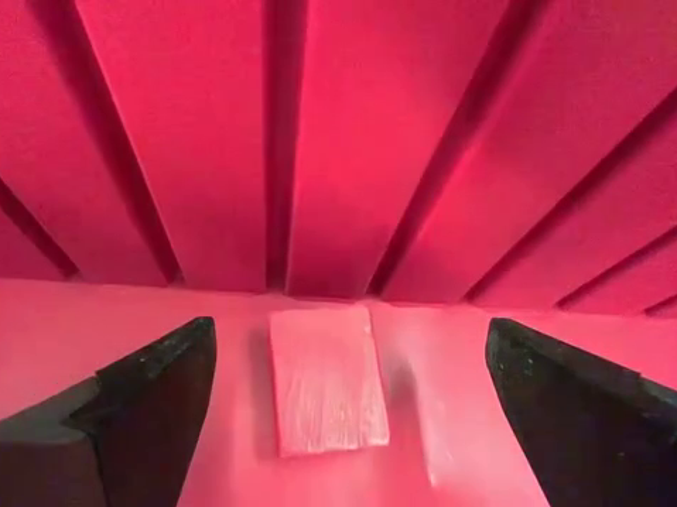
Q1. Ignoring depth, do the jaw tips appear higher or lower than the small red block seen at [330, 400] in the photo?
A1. In the photo, the jaw tips appear higher than the small red block seen at [330, 400].

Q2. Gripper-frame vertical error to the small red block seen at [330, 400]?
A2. You'd move 2.5 cm down.

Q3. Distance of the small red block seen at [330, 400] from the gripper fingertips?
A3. It measures 2.7 cm.

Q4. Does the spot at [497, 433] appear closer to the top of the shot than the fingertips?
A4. No.

